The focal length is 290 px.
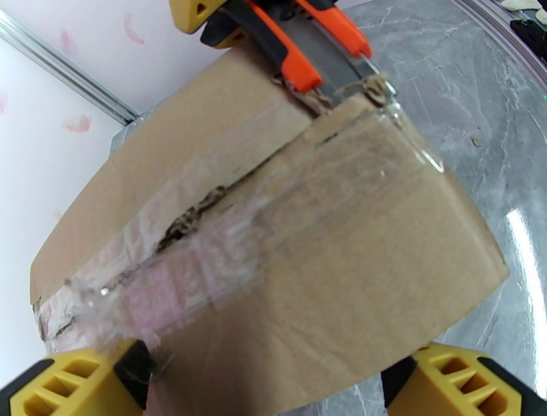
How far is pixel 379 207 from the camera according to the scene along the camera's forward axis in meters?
0.063

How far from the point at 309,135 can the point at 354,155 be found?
14 millimetres

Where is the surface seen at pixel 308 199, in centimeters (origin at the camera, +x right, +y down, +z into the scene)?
(1.0, -0.4, 7.1)

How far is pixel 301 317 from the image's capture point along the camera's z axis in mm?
65

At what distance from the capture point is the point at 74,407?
43 millimetres

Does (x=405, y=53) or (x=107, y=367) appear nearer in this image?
(x=107, y=367)

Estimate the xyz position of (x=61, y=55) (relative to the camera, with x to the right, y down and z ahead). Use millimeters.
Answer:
(-424, -327, 395)

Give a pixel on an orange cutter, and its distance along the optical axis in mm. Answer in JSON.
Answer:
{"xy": [301, 57], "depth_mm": 80}

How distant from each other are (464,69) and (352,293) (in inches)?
12.53

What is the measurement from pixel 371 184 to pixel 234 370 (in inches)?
2.45

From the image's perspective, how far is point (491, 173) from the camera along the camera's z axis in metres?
0.189

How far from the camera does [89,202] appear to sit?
13.5 centimetres

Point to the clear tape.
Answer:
(205, 274)

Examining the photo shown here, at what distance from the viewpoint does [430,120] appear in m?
0.234

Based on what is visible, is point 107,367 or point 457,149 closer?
point 107,367

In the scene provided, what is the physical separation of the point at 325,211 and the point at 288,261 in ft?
0.048

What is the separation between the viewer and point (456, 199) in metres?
0.055

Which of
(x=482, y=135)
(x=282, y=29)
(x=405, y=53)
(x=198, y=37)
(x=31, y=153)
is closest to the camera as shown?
(x=282, y=29)

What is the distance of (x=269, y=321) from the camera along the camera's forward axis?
0.222ft
